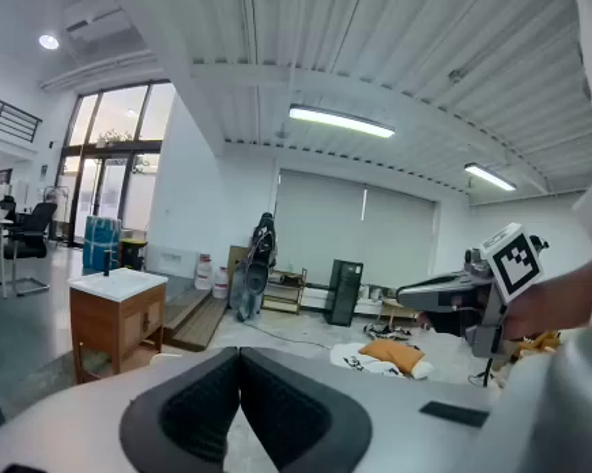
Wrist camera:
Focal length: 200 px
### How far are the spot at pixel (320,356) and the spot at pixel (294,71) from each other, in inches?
Roughly 118.5 inches.

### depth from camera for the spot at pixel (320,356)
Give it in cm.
216.2 centimetres from the camera.

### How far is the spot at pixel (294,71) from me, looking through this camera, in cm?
Approximately 178.8 centimetres.

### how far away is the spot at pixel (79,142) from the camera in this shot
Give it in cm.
That's 314.7 centimetres.

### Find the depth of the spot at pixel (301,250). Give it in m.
About 3.827 metres from the camera.

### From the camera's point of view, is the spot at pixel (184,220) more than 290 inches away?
no

